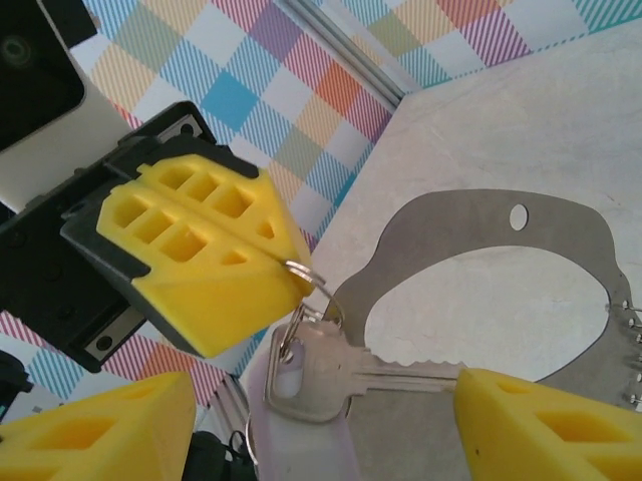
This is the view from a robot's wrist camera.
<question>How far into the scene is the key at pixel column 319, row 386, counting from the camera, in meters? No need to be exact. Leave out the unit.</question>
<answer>0.10</answer>
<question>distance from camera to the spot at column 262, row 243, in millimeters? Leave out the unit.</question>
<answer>103</answer>
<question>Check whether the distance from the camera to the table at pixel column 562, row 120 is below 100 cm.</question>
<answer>Yes</answer>
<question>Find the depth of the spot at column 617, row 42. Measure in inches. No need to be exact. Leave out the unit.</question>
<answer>19</answer>
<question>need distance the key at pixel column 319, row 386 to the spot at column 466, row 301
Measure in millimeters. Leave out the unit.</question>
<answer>396</answer>
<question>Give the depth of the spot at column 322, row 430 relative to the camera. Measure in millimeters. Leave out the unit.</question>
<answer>94</answer>
